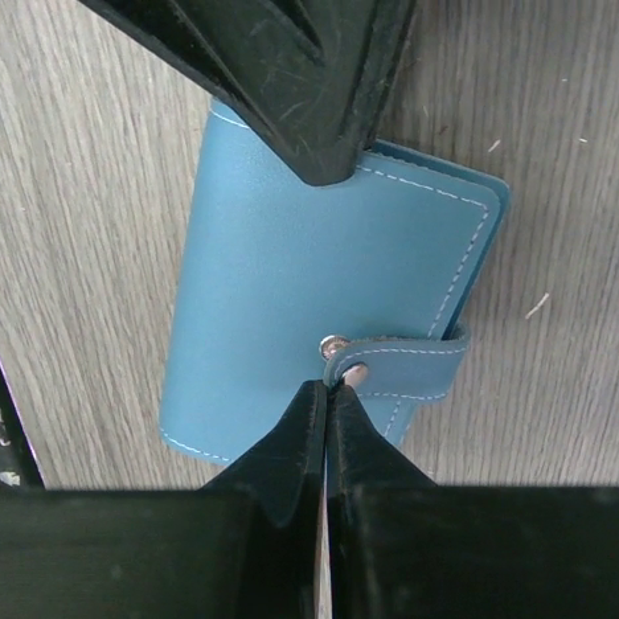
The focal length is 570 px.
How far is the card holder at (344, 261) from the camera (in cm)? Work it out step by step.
True span ≈ 7.8 cm
Edges: (180, 273), (468, 343)
Span in pixels = √((468 - 180)² + (343 - 273)²) = 296 px
Depth = focal length · true span / span in pixels = 570 · 7.8 / 296 = 15.0 cm
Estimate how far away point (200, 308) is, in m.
0.151
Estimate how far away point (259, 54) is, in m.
0.102
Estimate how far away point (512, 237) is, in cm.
15.6
